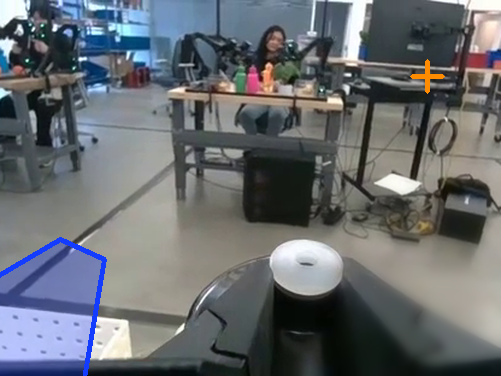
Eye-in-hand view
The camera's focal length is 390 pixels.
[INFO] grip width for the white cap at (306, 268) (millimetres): 18
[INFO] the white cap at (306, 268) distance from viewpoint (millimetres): 98
